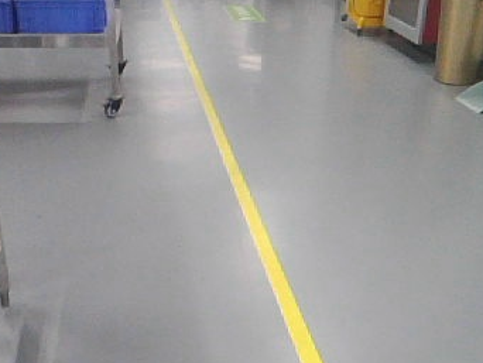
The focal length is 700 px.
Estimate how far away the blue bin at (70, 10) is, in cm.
323.0
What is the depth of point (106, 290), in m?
2.065
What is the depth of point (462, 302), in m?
2.044
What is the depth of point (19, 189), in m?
2.694
